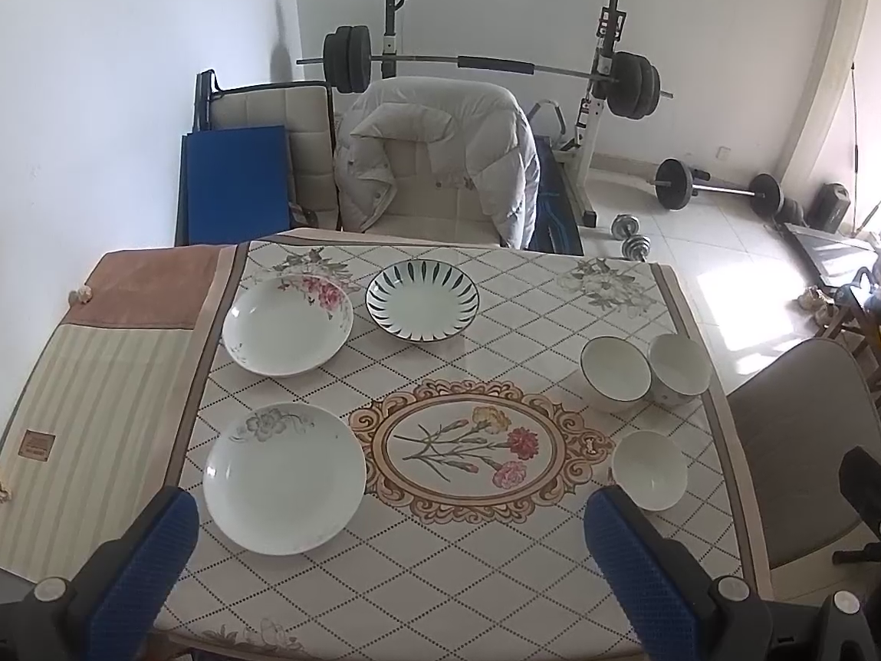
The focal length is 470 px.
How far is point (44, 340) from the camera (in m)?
0.73
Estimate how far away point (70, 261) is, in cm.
78.8
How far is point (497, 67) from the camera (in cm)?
173.6
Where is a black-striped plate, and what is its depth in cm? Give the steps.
Position in the image: (418, 298)
Edge pixels: (366, 300), (479, 300)
Apparent size = 479 - 366 = 113 px
Real size ≈ 18.5 cm
Distance = focal length · real size / apparent size = 470 · 18.5 / 113 = 76.9 cm
